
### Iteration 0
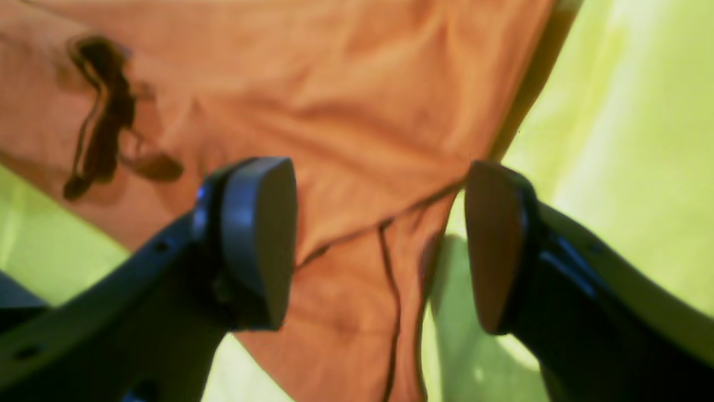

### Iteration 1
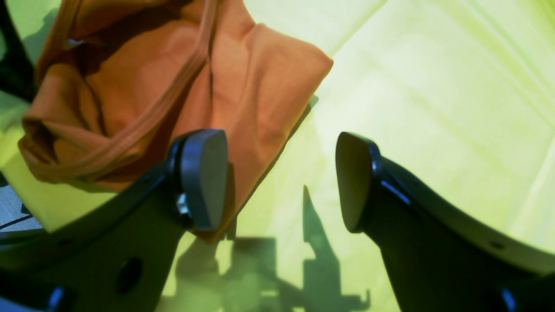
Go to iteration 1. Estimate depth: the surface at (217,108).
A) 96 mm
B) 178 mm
B)
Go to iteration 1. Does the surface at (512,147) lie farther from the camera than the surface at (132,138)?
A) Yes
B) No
A)
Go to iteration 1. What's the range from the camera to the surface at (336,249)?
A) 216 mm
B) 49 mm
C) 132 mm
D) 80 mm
A)
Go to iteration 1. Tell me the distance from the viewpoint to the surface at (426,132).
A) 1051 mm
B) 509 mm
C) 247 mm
C)
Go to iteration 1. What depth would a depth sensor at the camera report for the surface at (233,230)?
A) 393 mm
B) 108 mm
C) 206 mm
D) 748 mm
C)
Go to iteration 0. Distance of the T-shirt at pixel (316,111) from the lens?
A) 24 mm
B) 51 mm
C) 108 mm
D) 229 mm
D)
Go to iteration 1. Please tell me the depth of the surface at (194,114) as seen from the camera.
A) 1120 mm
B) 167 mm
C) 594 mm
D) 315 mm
B)
